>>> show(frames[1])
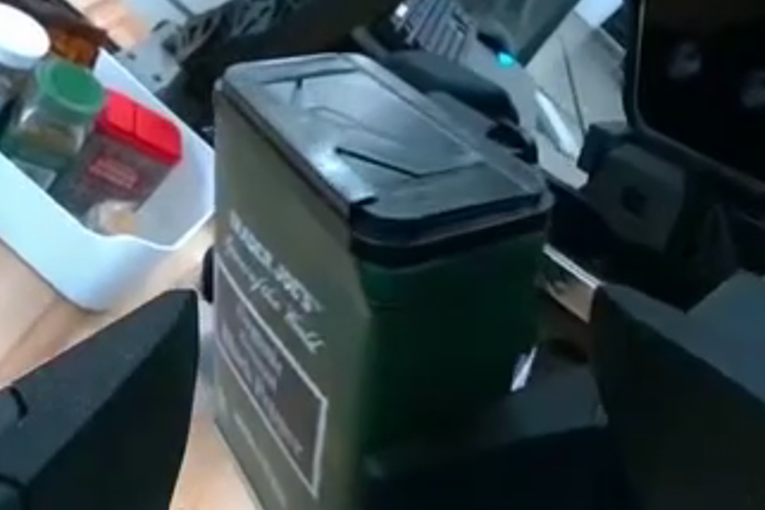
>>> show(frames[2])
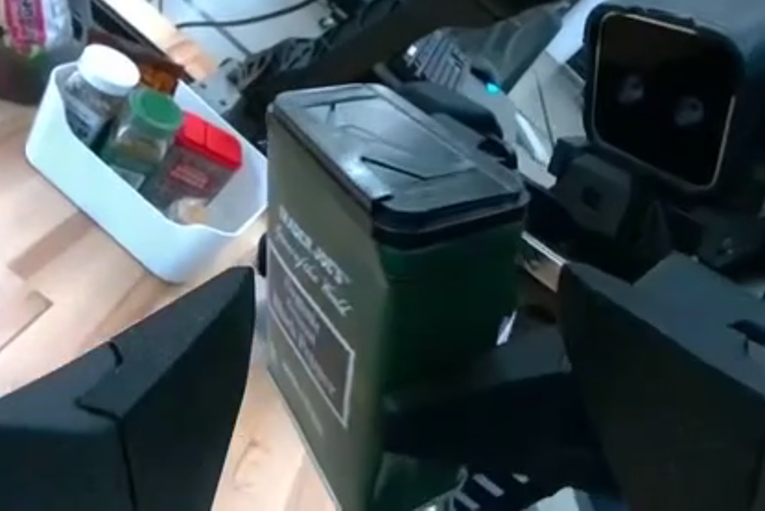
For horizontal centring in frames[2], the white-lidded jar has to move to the right.
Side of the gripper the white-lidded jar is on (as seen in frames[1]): left
